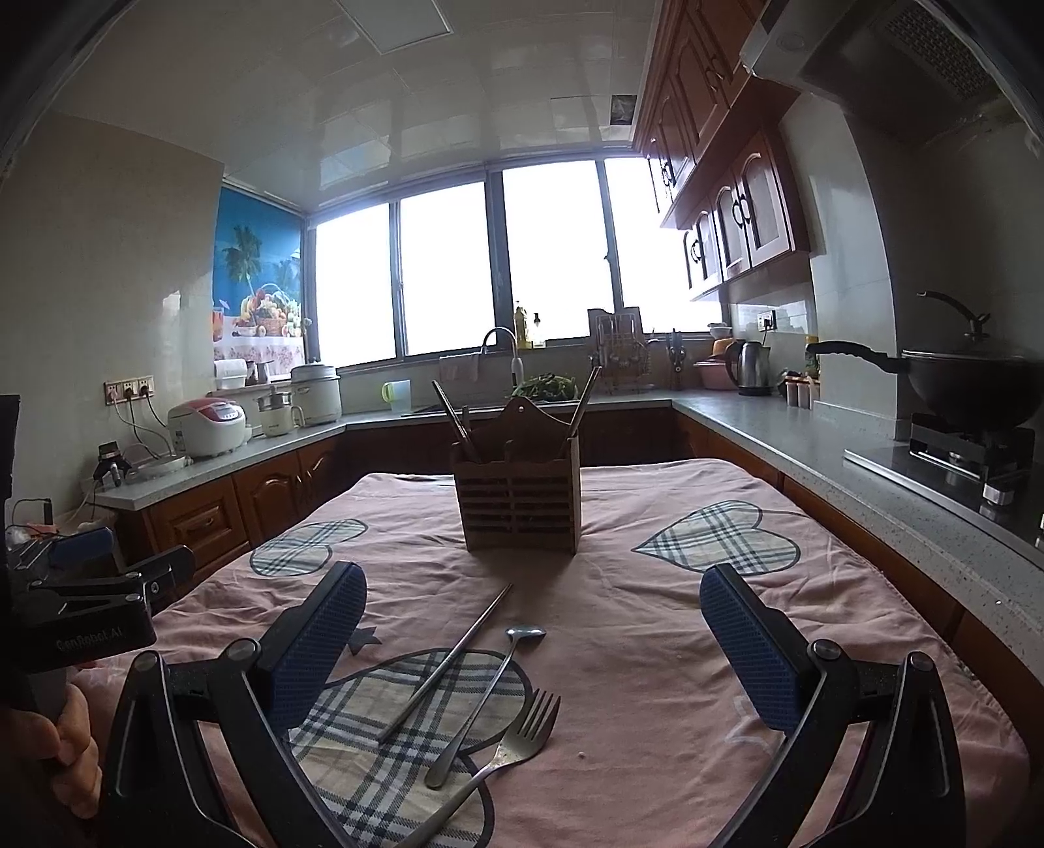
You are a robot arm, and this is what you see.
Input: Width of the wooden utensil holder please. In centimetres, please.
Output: 15.1 centimetres
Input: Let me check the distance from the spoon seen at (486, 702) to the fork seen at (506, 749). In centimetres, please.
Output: 4.8 centimetres
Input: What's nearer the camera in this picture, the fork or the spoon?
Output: the fork
